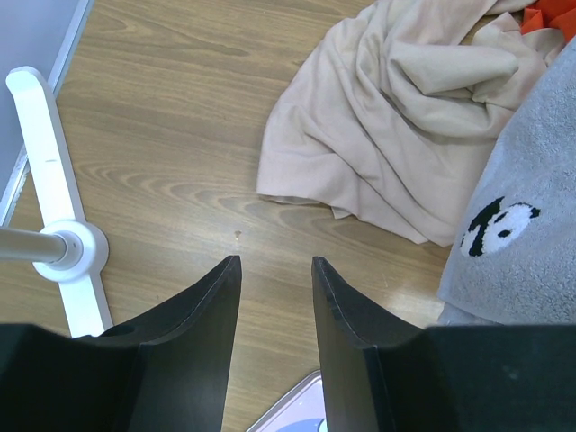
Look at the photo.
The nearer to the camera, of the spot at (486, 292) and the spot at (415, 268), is the spot at (486, 292).
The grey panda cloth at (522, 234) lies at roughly twenty centimetres from the camera.
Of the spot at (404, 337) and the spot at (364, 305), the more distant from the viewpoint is the spot at (364, 305).
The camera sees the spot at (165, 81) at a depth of thirty-seven centimetres.
